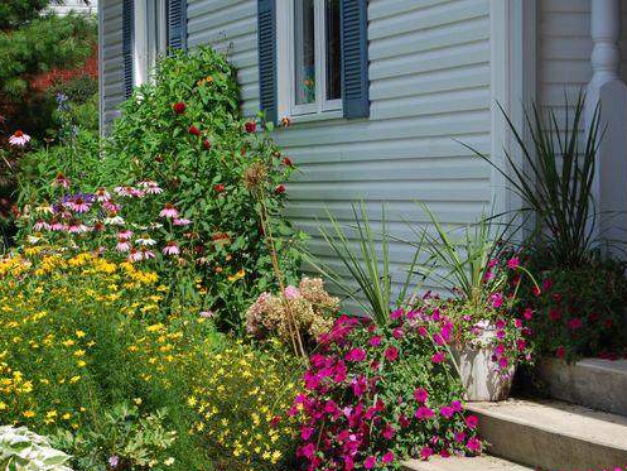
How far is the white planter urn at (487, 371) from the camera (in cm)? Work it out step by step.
Endpoints: (457, 369), (515, 369)
Physical span: about 30.0 cm
Apparent span = 515 - 457 = 58 px
Focal length: about 1240 px
Distance = focal length * physical span / apparent span = 1240 * 30.0 / 58 = 641.4 cm
